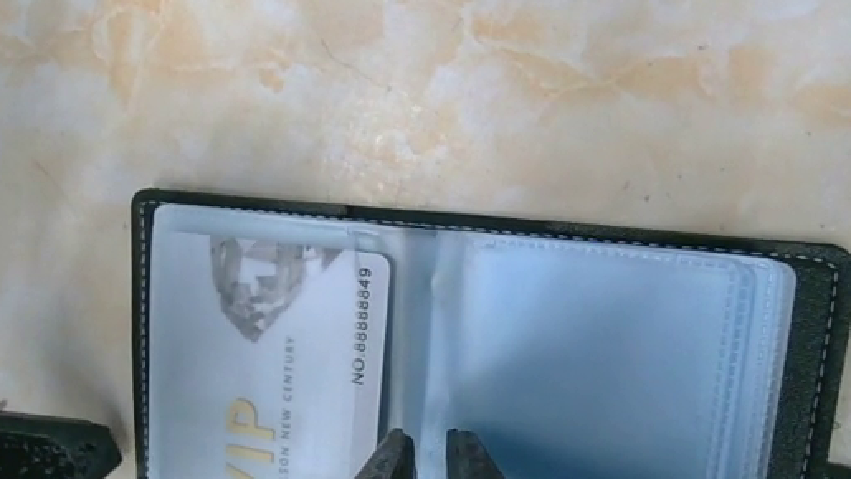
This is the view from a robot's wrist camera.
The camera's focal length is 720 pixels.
Which side of centre would the pale VIP card at [268, 311] appear on in a copy of this photo wrongly mirrored left-to-right twice, right or left? Format: JSON
Answer:
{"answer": "left"}
Someone directly behind the camera, looking where it looks, wants to face the pale VIP card at [268, 311]. Should they turn left or right? Format: JSON
Answer:
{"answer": "left"}
If the picture stays fixed, which way must the frame move to put the card holder at [628, 349] in the centre, left or right? Format: JSON
Answer:
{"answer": "right"}
